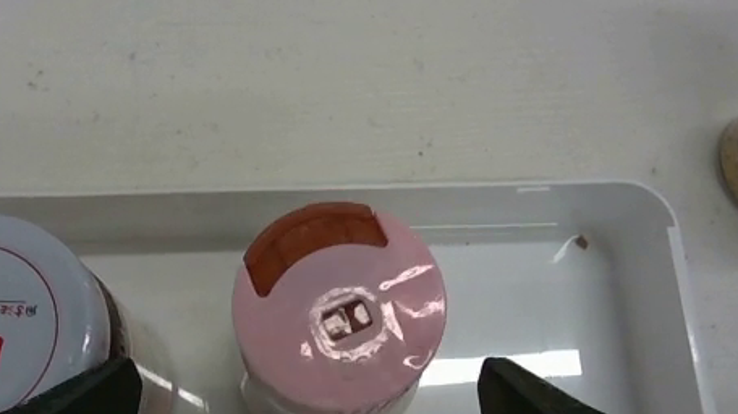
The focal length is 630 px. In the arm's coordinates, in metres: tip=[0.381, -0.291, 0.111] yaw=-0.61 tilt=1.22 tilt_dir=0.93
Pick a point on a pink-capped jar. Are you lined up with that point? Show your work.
Pink-capped jar: pixel (340, 293)
Spot straight below the gripper: (306, 373)
Error right in the picture ≈ 0.006 m
Error up in the picture ≈ 0.013 m
Picture right, in the arm's axes = (cos(yaw), sin(yaw)) = (cos(-0.61), sin(-0.61)) = (0.820, -0.573)
Picture up, in the arm's axes = (-sin(yaw), cos(yaw)) = (0.573, 0.820)
Move = error right × picture right + error up × picture up = 0.006 × (0.820, -0.573) + 0.013 × (0.573, 0.820) = (0.012, 0.007) m
Goal = tip + move = (0.381, -0.291) + (0.012, 0.007) = (0.393, -0.284) m
Length of the move = √(0.012² + 0.007²) = 0.014 m
Lined up (within 0.02 m)? 0.014 < 0.02, so yes
